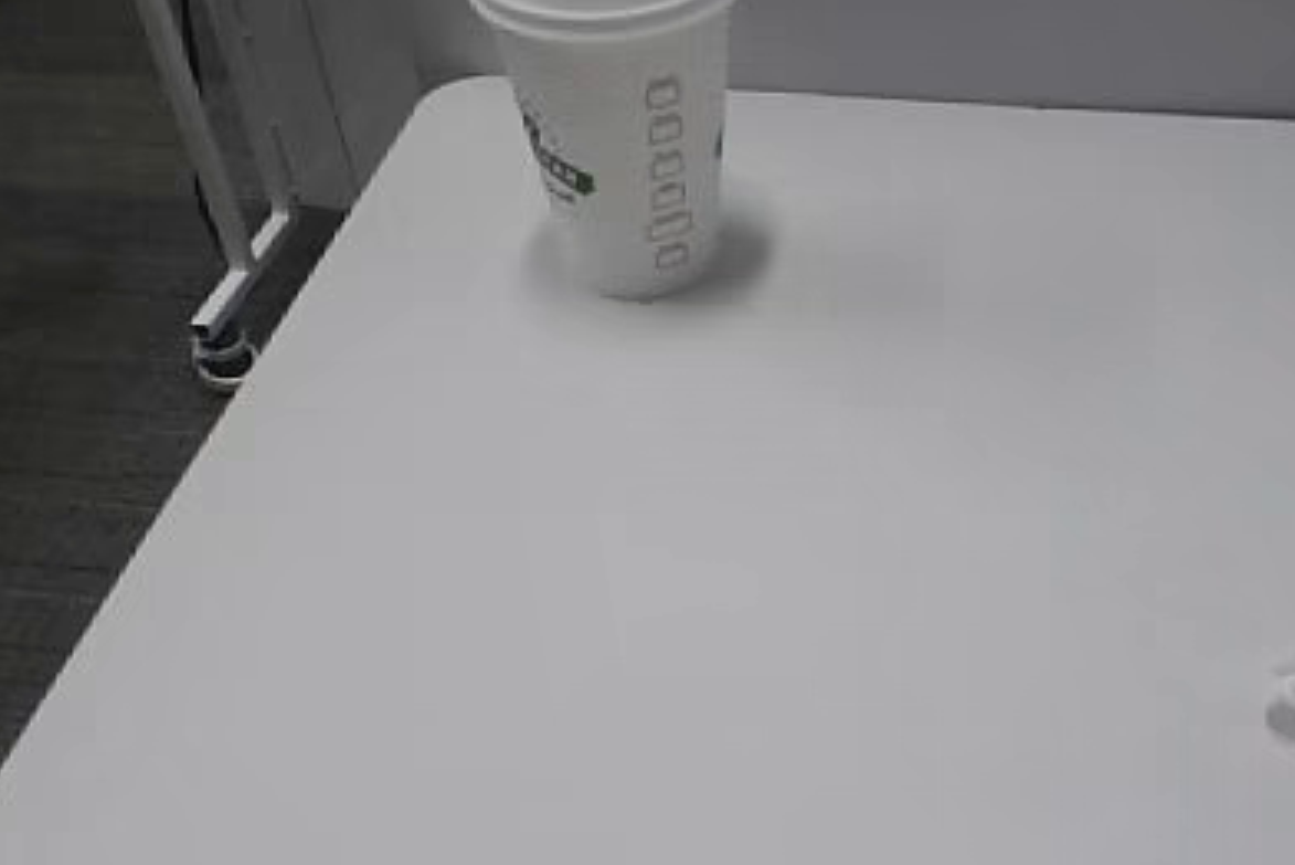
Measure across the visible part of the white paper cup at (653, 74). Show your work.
Actual size ≈ 7.3 cm
Edge pixels: (524, 123), (726, 48)
Size in the image = √((726 - 524)² + (123 - 48)²) = 215 px
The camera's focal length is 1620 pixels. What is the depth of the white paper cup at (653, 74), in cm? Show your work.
Distance = focal length · actual size / size in the image = 1620 · 7.3 / 215 = 55.0 cm
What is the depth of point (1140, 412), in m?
0.553
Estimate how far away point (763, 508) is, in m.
0.519
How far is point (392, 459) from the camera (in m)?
0.536
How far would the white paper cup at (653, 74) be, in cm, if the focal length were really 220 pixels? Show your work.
Distance = focal length · actual size / size in the image = 220 · 7.3 / 215 = 7.5 cm
